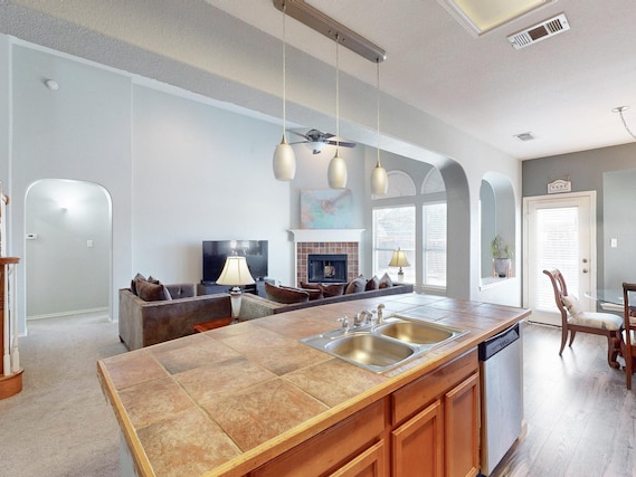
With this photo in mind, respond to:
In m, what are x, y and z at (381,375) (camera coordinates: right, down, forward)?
(0.23, 0.50, 1.18)

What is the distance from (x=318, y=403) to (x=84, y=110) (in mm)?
6024

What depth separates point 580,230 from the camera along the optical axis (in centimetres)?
467

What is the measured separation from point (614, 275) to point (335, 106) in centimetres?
499

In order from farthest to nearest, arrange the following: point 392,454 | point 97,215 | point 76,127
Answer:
1. point 97,215
2. point 76,127
3. point 392,454

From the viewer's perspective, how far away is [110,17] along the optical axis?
1443mm

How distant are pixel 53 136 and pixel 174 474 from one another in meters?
5.84

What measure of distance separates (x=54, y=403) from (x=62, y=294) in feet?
13.1

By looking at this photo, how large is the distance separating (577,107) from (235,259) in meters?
3.69

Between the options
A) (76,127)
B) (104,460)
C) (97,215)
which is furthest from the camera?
(97,215)

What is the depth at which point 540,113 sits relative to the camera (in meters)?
3.24

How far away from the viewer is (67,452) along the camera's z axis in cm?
215

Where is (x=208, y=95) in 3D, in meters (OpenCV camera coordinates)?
(-0.67, -0.88, 2.01)

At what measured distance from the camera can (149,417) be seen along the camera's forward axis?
3.08 feet

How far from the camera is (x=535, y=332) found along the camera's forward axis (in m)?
4.62

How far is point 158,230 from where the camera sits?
19.2ft

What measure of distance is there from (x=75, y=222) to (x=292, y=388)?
6664mm

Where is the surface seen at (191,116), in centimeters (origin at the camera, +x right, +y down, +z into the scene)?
(-237, -229, 619)

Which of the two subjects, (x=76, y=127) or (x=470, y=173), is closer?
(x=470, y=173)

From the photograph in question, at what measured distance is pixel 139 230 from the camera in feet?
18.6

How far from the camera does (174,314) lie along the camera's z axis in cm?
357

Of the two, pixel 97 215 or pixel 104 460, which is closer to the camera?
pixel 104 460

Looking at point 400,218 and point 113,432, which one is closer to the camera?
point 113,432
